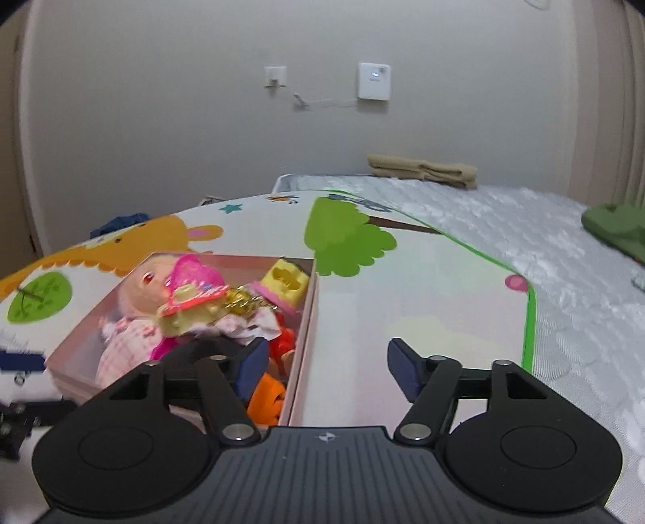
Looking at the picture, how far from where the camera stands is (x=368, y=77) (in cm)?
98.8

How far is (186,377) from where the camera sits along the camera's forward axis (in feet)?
0.26

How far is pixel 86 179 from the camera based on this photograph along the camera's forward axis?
1097mm

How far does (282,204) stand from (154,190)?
1.00 m

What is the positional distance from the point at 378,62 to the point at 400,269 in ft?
3.29

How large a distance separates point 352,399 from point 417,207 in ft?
1.87

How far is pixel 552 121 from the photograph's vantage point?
102.0 cm

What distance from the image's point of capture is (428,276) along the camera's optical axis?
1.279ft

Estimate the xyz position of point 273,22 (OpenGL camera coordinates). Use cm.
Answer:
(-21.2, 98.2, -86.0)

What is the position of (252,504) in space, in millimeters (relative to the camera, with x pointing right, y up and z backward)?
(-12, -37, -36)

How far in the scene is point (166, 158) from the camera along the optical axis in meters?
1.11

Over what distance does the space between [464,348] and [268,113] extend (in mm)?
1127

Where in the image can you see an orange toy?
[266,399]

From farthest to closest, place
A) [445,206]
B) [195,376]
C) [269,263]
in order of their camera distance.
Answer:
[445,206] → [269,263] → [195,376]

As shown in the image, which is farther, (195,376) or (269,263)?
(269,263)

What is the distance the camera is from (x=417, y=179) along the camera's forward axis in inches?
39.28

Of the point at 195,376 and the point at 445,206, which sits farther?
the point at 445,206

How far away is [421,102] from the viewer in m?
1.04
